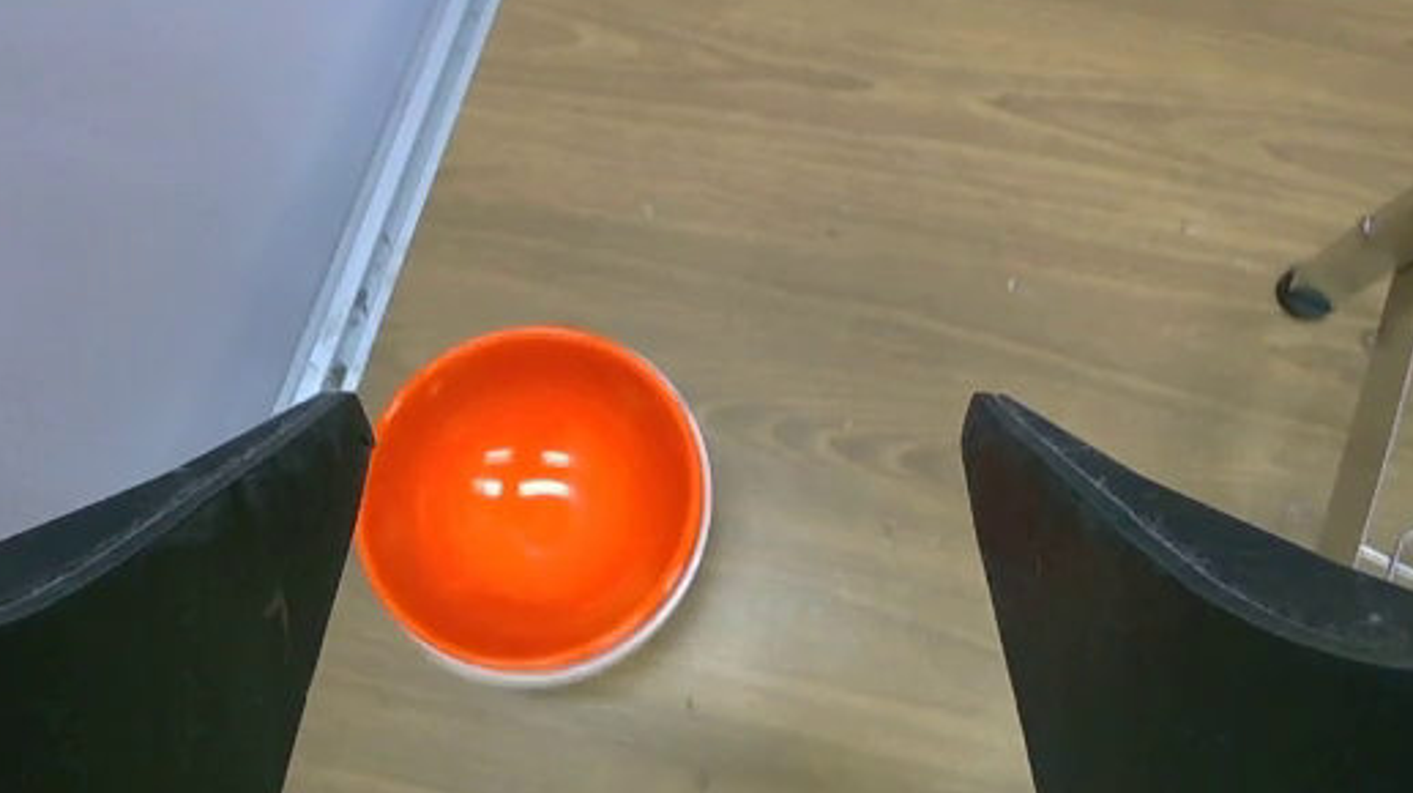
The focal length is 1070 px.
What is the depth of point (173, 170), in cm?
36.6
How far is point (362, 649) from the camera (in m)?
0.400
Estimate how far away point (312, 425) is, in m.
0.132
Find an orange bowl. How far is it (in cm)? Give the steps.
Pixel: (539, 482)
Edge pixels: (534, 329), (534, 682)
Size in pixels = 682 - 329 = 353 px
Physical size: about 11.3 cm
Depth = focal length * physical size / size in pixels = 1070 * 11.3 / 353 = 34.3 cm
